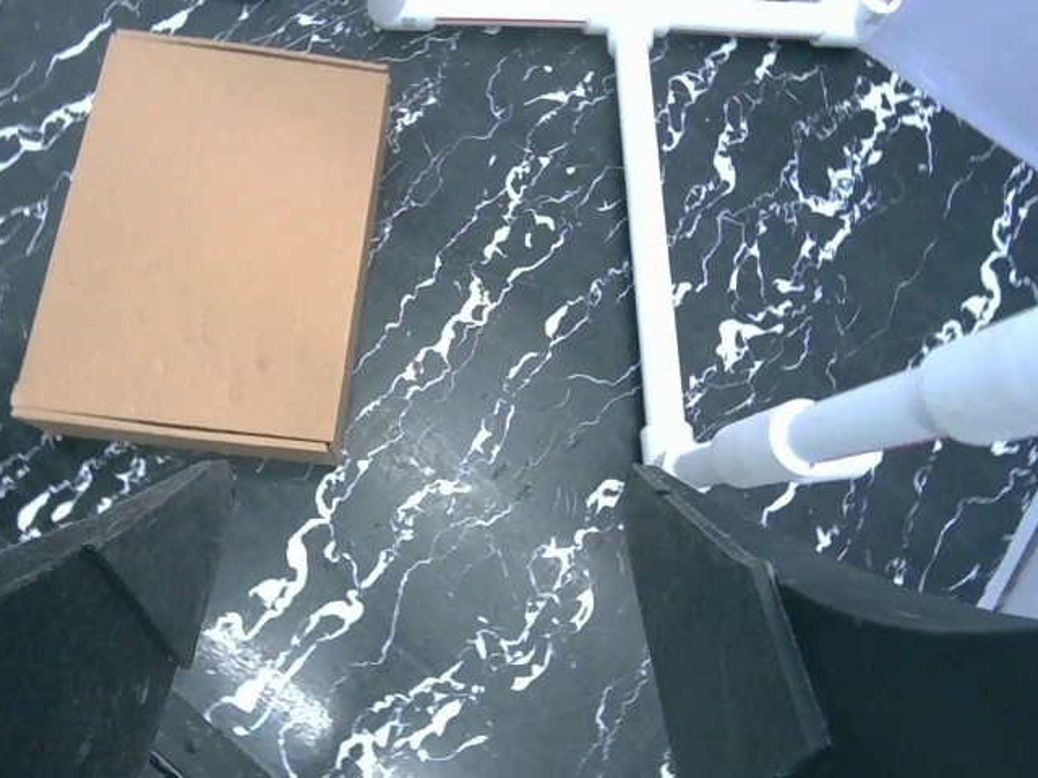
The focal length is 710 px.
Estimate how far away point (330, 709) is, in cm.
42.5
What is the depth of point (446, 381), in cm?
48.1
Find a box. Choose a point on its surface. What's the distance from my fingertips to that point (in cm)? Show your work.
Where the fingertips would meet: pixel (423, 479), depth ≈ 14.9 cm
Box: pixel (188, 355), depth ≈ 40.8 cm
Ahead = object depth − fingertip depth = 40.8 − 14.9 = 25.9 cm
Right of the fingertips ≈ -15.0 cm
Down from the fingertips ≈ -4.1 cm
Straight-line distance = √(ahead² + right² + down²) = √(25.9² + (-15.0)² + (-4.1)²) = 30.2 cm
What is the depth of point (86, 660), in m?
0.091
